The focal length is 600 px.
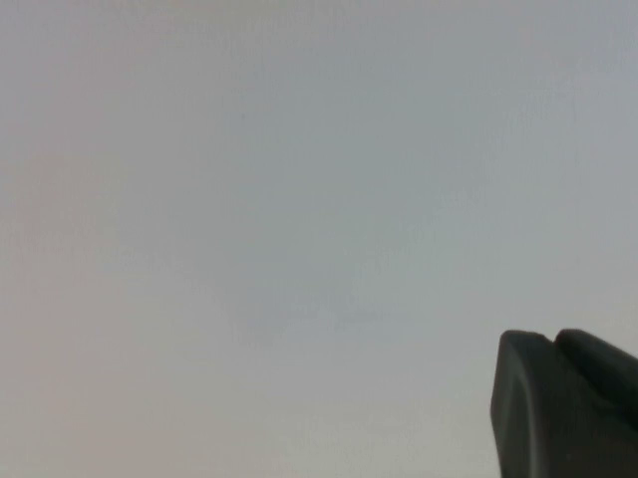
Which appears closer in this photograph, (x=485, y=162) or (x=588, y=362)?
(x=588, y=362)

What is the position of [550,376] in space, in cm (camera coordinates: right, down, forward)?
(3.7, 2.0, 9.6)

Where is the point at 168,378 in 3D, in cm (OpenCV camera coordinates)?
(-14.0, 12.9, 59.3)

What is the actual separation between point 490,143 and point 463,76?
66 mm

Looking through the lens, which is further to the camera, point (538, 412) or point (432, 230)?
point (432, 230)

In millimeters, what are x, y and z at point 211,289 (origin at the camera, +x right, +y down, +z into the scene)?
(-96, 40, 573)

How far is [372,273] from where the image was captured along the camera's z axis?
0.58 metres

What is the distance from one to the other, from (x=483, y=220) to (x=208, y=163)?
26.0 cm

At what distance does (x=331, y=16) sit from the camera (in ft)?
1.69

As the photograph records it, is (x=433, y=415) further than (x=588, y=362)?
Yes

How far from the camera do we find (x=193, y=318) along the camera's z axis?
57.9 centimetres

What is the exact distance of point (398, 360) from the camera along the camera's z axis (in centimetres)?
59.8

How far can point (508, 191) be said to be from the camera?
0.56 meters

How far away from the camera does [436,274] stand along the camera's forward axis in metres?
0.58

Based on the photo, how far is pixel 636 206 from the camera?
569mm

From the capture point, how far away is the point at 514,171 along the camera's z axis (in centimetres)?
55.7

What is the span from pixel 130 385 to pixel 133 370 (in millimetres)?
16

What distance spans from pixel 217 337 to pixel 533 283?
12.16 inches

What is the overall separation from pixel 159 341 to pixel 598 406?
0.53 m

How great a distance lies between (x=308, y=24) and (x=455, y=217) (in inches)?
8.57

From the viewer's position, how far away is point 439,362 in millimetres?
600
